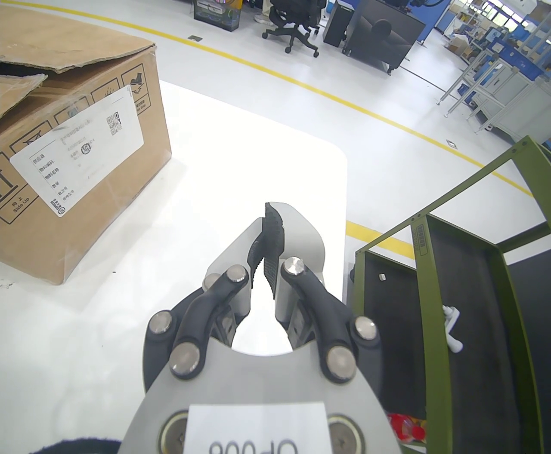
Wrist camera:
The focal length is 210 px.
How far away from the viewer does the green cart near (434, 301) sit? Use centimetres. roughly 50.2 cm
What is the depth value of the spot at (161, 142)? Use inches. roughly 11.8 in
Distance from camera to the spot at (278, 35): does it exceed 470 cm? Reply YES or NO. NO
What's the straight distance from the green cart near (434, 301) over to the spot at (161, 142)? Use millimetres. roughly 696 mm
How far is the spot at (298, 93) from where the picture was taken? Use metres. roughly 1.794 m
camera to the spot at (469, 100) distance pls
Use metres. roughly 2.994 m
